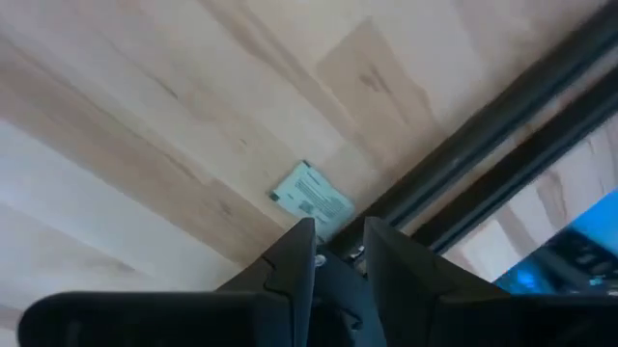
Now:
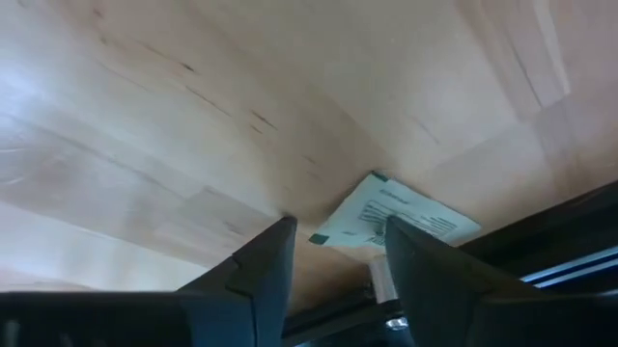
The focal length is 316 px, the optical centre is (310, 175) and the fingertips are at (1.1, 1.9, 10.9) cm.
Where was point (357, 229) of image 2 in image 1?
[295, 194]
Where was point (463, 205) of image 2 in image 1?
[343, 188]
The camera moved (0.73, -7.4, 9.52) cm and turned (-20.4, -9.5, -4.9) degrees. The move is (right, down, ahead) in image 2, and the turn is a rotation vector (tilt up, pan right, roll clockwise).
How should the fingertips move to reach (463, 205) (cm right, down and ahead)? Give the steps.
Same point in image 1: (343, 188)
Lens distortion: small
Corrected for the turn = (343, 188) rotated by (20.4, 9.5, 4.9) degrees = (405, 76)
Shift in y = 76 - 205 = -129 px
Pixels from centre = 76 - 175 = -99 px
Depth = (focal length × move down - pixels from centre × move ahead) / shift = (316 × (-7.4) - (-99) × 9.52) / (-129) = (-2338.4 - (-942.48)) / (-129) = -1395.92 / (-129) = 10.8 cm
Right of the camera = (x - centre x) × depth / focal length = (463 - 310) × 10.8 / 316 = 5.2 cm
Down from the camera = (y - centre y) × depth / focal length = (205 - 175) × 10.8 / 316 = 1.0 cm
From the fingertips = (right, down, depth) - fingertips = (5.2, 1.0, 10.8) - (1.1, 1.9, 10.9) = (4.1, -0.9, -0.1) cm
Would closing now pinch that exact spot? maybe
